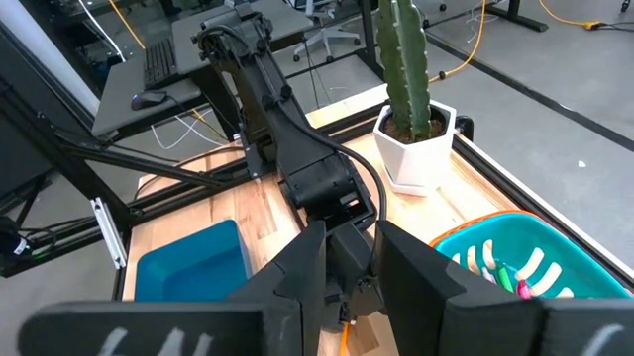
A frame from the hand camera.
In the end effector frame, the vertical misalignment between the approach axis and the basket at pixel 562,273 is 20 centimetres down.
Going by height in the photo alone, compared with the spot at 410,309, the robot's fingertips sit higher.
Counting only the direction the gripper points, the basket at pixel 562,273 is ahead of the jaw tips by 25 centimetres.
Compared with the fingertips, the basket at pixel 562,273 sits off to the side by 30 centimetres right.
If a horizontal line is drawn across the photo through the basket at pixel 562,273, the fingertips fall above it.
